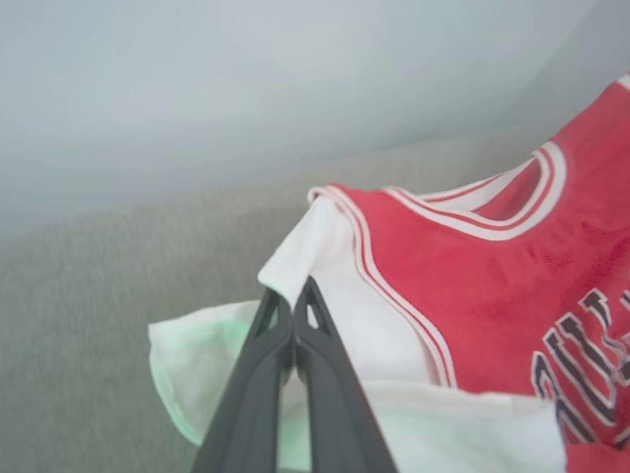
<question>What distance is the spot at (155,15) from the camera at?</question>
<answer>It's 21.3 cm away.</answer>
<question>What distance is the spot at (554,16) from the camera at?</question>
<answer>It's 33.1 cm away.</answer>
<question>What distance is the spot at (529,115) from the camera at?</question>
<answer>It's 46.2 cm away.</answer>
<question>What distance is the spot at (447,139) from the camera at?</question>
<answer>It's 44.0 cm away.</answer>
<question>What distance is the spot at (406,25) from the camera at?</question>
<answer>It's 28.6 cm away.</answer>
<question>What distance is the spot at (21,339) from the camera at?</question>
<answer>It's 18.2 cm away.</answer>
